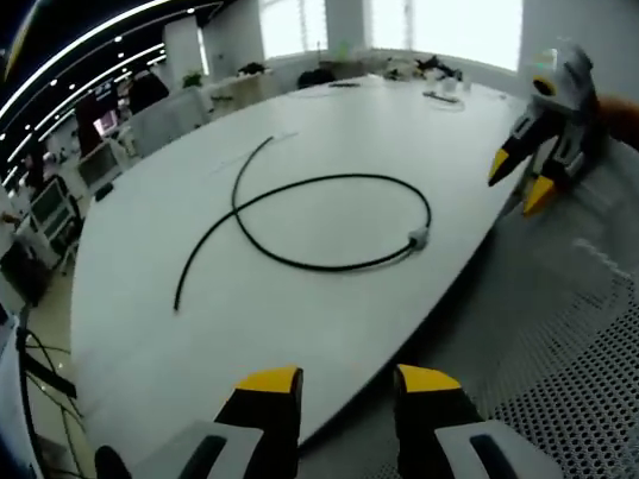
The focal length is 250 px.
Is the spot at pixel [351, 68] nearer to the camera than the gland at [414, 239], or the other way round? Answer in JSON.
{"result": "gland at [414, 239]"}
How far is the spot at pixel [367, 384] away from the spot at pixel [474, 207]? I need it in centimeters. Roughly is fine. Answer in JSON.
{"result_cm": 33}
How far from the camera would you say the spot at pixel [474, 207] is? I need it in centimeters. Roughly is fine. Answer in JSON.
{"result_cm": 37}
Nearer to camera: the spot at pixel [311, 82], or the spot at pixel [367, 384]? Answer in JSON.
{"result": "spot at pixel [367, 384]"}
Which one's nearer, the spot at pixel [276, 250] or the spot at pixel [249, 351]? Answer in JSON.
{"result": "spot at pixel [249, 351]"}
